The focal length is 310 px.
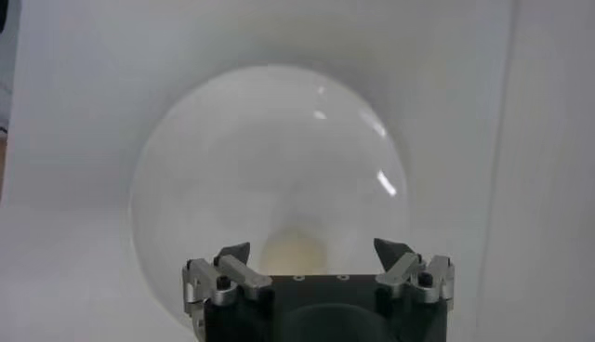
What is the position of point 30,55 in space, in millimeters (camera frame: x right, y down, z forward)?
(-254, -114, 285)

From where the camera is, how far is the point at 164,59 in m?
0.32

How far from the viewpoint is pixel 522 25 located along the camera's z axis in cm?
45.3

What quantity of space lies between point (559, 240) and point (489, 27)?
1.181ft

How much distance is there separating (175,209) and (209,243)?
5.2 cm

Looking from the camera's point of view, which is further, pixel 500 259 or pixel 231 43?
pixel 500 259

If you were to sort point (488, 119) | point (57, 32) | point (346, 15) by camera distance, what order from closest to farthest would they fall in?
point (57, 32) → point (346, 15) → point (488, 119)

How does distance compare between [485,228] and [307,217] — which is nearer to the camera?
[307,217]

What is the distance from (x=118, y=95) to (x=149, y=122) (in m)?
0.04

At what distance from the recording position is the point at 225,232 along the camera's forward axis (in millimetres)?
340

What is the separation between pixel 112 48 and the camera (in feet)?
1.00

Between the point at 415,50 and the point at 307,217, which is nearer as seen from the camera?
the point at 307,217

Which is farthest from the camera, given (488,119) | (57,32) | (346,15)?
(488,119)

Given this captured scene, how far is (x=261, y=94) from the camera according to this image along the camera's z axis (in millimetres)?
331

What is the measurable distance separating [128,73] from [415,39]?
349mm

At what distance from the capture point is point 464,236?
443 mm

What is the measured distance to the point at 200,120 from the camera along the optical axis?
315 mm

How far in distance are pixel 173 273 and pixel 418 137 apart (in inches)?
13.51

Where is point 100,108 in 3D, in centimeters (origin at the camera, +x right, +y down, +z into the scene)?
(-19.9, -6.8, 30.4)

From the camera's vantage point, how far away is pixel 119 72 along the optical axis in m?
0.31

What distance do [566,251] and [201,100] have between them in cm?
61.3

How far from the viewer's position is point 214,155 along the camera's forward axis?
330mm

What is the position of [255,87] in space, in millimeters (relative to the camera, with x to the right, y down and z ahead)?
(-48, -94, 326)
